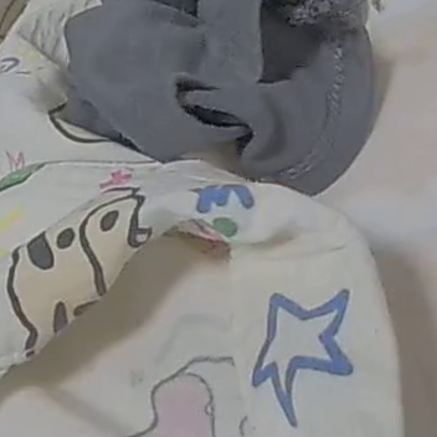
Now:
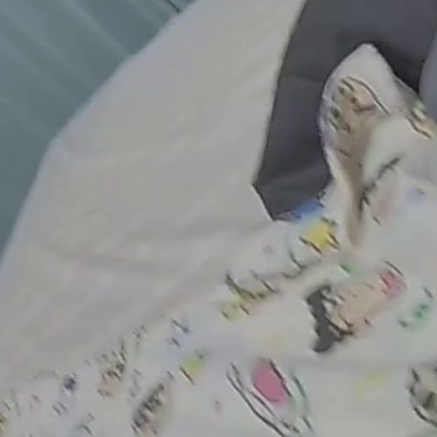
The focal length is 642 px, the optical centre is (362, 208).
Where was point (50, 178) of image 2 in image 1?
out of view
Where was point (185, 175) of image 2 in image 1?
out of view
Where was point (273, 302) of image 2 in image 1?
out of view
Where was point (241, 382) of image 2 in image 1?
out of view
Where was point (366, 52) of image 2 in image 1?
out of view
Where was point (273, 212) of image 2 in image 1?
out of view
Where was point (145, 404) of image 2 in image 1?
out of view
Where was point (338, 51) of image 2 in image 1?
out of view
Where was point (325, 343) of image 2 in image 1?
out of view
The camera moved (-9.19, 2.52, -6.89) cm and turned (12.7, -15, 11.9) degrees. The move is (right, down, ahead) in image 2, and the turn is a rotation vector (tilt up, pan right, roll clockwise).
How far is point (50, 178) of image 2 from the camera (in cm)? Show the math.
Match in image 1: out of view, so can't triangulate
Depth by eye ≈ 109.4 cm
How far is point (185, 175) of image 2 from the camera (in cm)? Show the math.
Match in image 1: out of view, so can't triangulate
Depth by eye ≈ 61.4 cm
